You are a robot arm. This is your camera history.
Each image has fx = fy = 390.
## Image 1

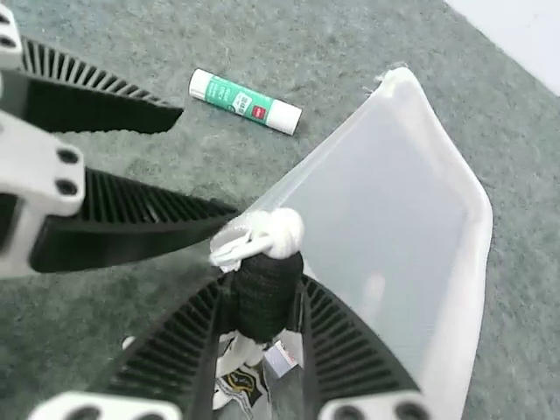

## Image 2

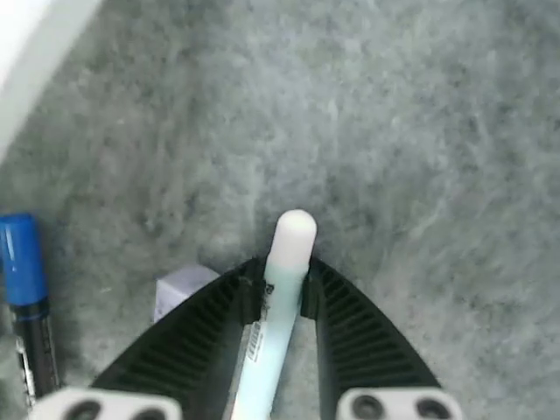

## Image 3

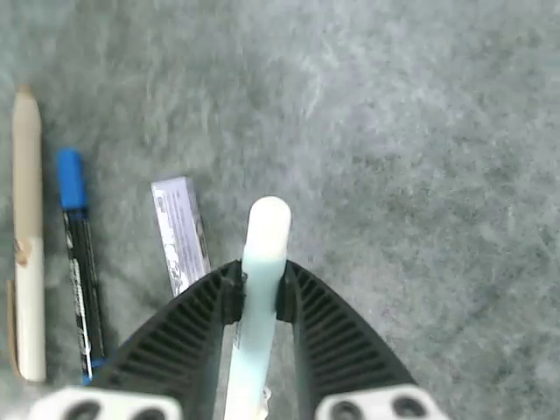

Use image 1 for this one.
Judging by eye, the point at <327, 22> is 391 mm from the camera.
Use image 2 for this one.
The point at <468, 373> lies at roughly 131 mm from the camera.
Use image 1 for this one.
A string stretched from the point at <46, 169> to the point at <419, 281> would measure 231 mm.
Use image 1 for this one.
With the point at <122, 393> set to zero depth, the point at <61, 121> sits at 70 mm.
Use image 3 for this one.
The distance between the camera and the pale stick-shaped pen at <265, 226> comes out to 123 mm.
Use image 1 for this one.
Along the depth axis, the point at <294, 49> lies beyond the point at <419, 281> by 93 mm.
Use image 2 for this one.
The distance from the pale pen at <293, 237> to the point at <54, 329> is 84 mm.
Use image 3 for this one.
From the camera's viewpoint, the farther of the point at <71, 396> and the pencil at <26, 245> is the pencil at <26, 245>.
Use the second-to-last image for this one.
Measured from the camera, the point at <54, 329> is 127 mm away.
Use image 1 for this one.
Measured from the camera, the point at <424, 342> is 256 mm away.
